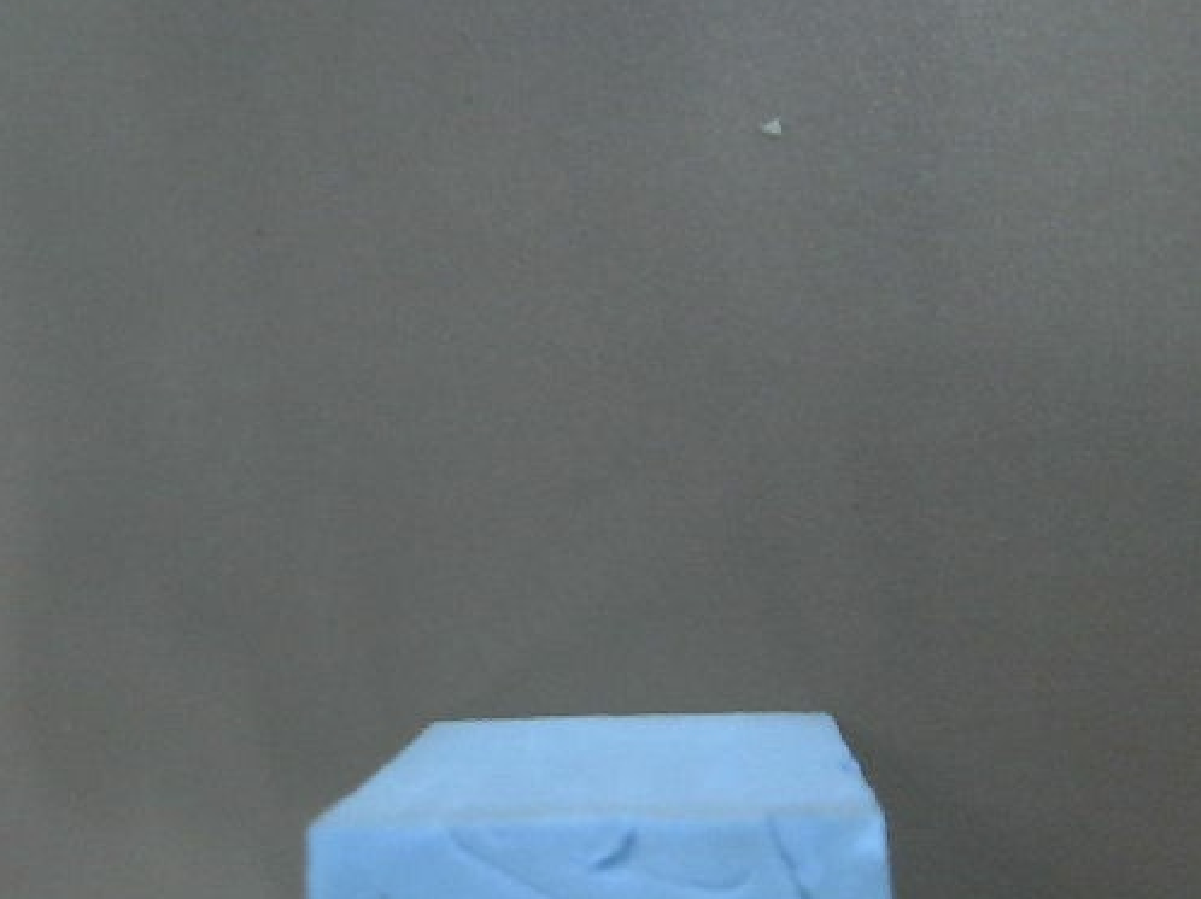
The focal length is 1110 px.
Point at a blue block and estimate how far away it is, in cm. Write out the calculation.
Pixel: (599, 847)
Edges: (309, 847), (886, 847)
Size in the image = 886 - 309 = 577 px
Actual size ≈ 6.1 cm
Depth = focal length × actual size / size in the image = 1110 × 6.1 / 577 = 11.7 cm
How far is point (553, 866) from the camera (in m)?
0.117
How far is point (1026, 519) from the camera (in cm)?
17.0
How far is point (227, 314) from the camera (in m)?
0.189
